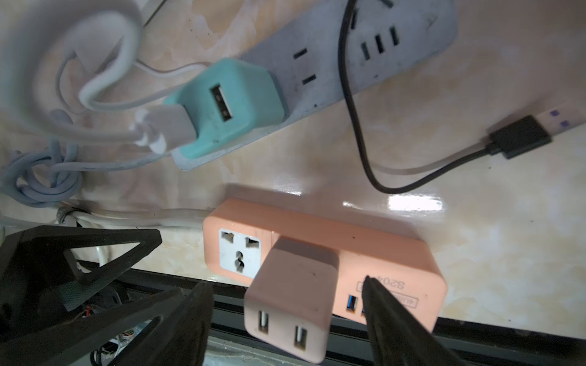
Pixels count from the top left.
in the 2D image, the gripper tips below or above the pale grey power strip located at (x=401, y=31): Below
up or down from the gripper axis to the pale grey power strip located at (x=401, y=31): Up
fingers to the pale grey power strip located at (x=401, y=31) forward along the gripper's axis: 52 mm
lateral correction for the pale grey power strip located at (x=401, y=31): Right
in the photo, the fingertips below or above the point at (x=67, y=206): Below
